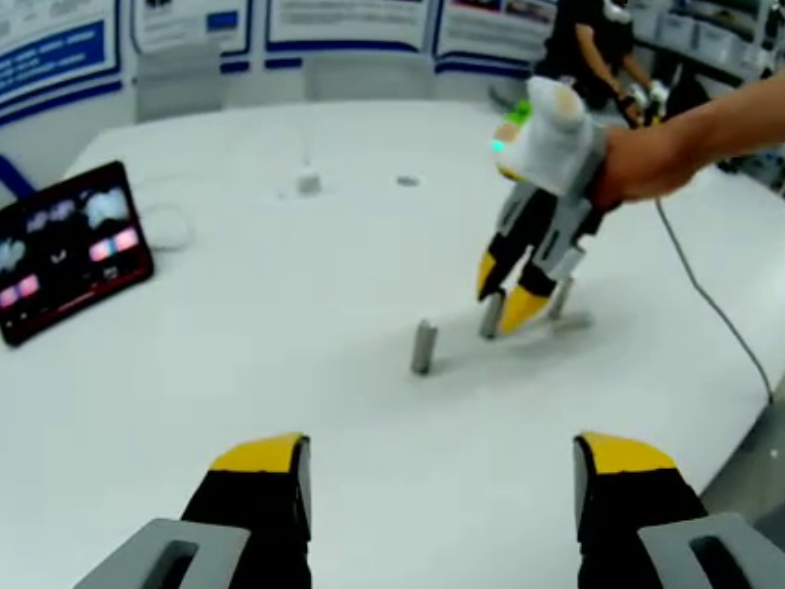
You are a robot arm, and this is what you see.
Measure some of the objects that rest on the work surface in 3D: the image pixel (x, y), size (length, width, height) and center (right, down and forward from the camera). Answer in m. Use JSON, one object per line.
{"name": "small metal cylinder", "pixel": [426, 334], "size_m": [0.016, 0.009, 0.053], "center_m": [0.024, 0.049, 0.320]}

